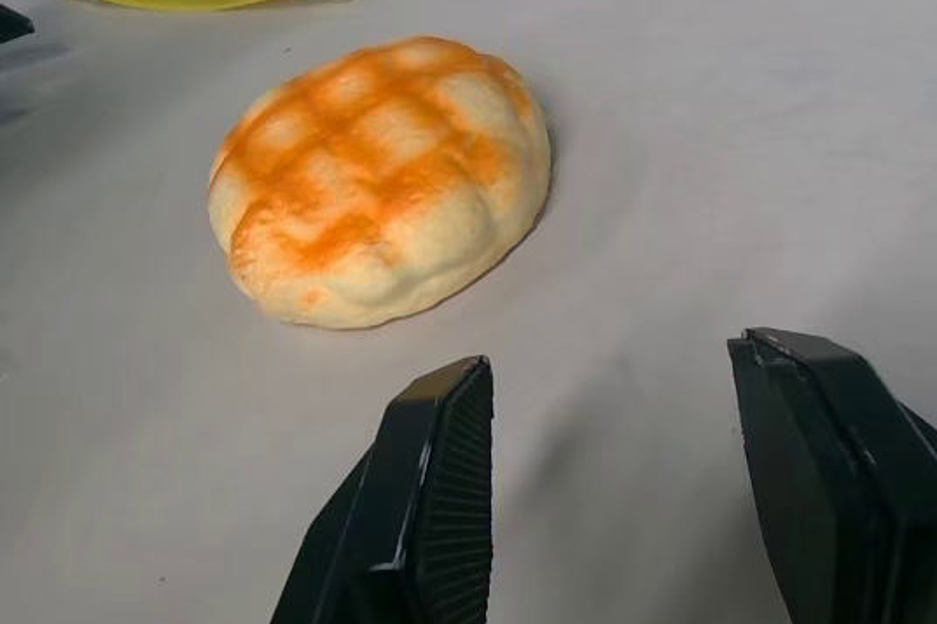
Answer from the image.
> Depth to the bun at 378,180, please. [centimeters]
Roughly 16.1 cm
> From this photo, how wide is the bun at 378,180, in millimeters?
Roughly 89 mm
